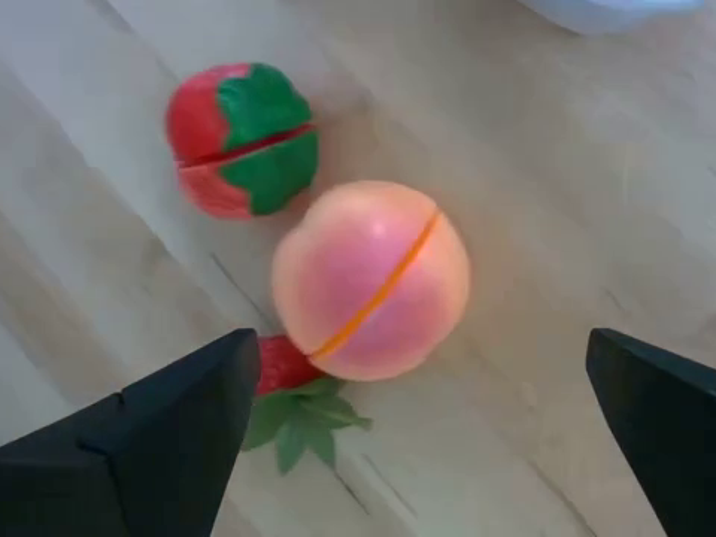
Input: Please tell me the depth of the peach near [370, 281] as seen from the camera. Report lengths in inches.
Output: 4.5 in
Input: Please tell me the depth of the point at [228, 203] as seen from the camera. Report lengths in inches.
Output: 5.3 in
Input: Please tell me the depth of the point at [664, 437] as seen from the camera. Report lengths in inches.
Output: 3.2 in
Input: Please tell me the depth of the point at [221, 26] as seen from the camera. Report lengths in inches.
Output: 6.7 in
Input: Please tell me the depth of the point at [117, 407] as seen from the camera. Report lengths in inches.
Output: 2.8 in
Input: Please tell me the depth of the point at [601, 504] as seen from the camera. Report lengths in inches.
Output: 5.6 in
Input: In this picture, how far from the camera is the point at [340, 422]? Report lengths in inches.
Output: 5.8 in
